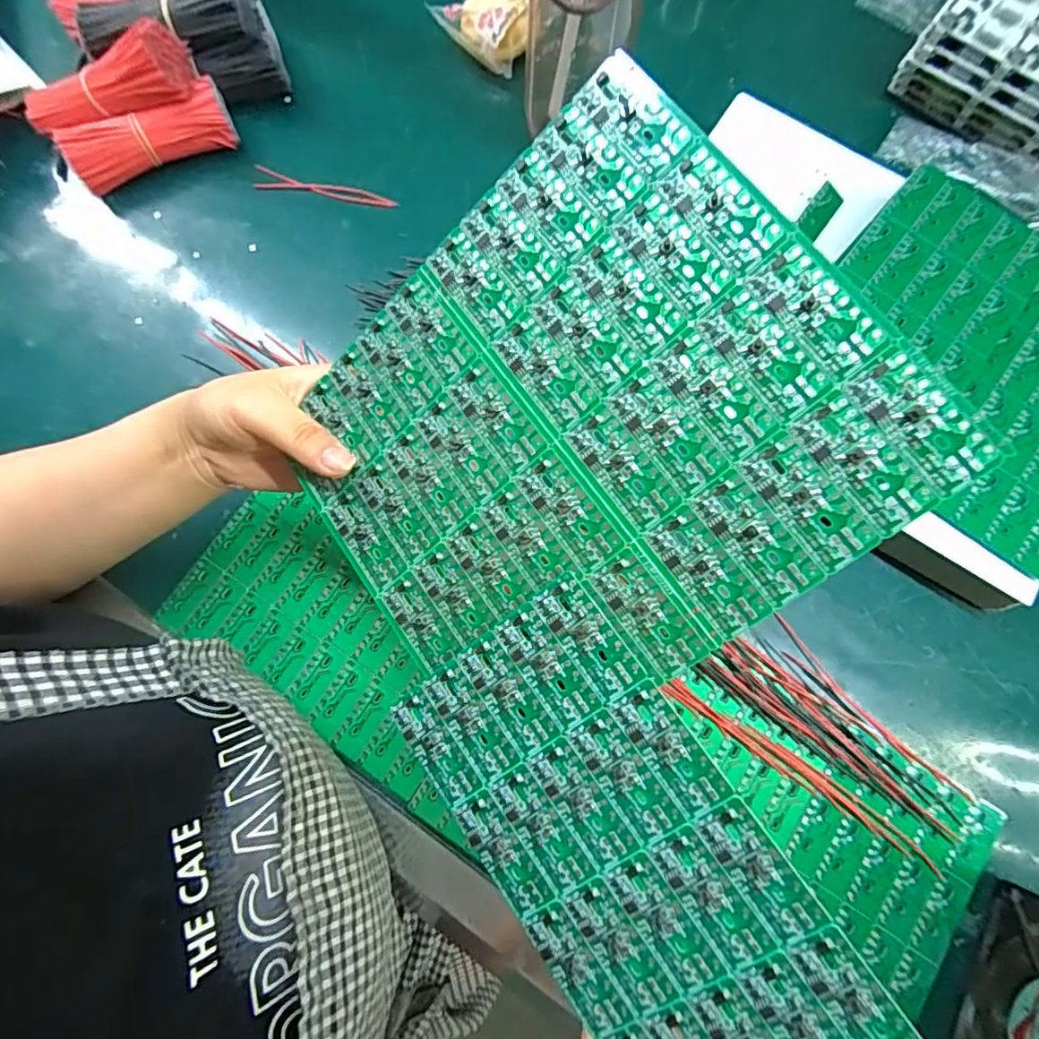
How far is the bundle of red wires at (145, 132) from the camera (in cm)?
41.7
